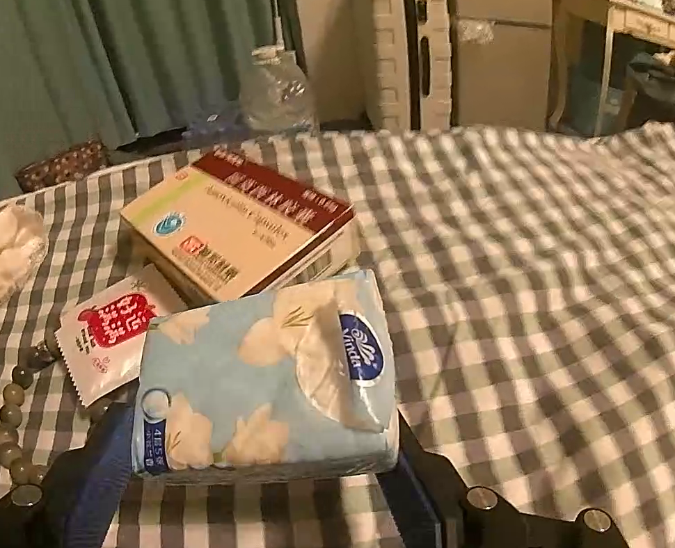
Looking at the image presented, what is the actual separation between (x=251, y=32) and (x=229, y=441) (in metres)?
1.858

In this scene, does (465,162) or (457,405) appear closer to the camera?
(457,405)

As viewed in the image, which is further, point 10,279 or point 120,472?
point 10,279

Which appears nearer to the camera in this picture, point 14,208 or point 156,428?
point 156,428

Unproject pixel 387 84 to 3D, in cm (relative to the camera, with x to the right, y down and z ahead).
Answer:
(18.9, -63.6, 135.0)

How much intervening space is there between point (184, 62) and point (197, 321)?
6.172 ft

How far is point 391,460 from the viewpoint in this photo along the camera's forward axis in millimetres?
88

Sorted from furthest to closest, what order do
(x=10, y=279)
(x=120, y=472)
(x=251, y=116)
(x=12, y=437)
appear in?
1. (x=251, y=116)
2. (x=10, y=279)
3. (x=12, y=437)
4. (x=120, y=472)

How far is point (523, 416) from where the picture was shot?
5.42 inches

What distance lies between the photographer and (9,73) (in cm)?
98.9

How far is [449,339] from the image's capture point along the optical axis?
0.165 meters

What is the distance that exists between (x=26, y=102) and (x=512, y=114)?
1739 millimetres

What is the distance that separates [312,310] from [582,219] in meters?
0.186

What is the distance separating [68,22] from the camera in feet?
4.258

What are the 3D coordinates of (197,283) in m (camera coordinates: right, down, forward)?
(-0.056, 0.004, 0.166)

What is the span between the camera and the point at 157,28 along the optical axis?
149.6cm

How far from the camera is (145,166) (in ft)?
0.837

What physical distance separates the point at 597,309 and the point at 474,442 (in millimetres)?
85

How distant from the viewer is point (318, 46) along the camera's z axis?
1.603 m

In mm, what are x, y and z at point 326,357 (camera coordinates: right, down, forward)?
(-2, 19, 95)

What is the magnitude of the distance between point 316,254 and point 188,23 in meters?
1.793

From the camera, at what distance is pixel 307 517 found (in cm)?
11.9

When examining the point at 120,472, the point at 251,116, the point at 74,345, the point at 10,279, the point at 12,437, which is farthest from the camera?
the point at 251,116
